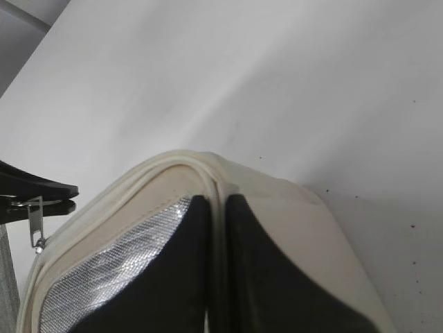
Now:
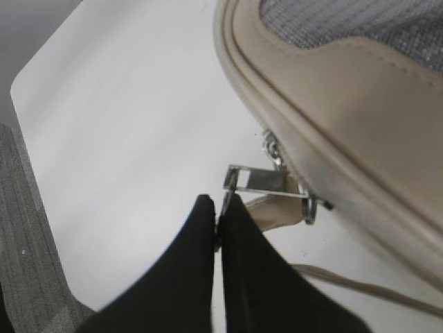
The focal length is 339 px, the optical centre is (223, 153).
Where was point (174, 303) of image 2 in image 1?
on the gripper
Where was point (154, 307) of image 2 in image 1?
on the gripper
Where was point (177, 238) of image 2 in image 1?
on the gripper
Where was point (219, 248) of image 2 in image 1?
on the gripper
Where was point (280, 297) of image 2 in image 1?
on the gripper
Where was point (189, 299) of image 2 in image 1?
on the gripper
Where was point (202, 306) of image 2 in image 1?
on the gripper
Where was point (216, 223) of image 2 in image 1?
on the gripper
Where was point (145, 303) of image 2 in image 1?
on the gripper
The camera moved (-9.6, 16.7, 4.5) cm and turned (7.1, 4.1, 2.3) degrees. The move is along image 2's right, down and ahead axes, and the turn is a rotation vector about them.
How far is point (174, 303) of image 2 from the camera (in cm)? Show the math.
In image 1: it moves with the camera, so can't triangulate
Estimated depth ≈ 6.3 cm
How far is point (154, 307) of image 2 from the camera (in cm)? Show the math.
In image 1: it moves with the camera, so can't triangulate
Estimated depth ≈ 6.2 cm
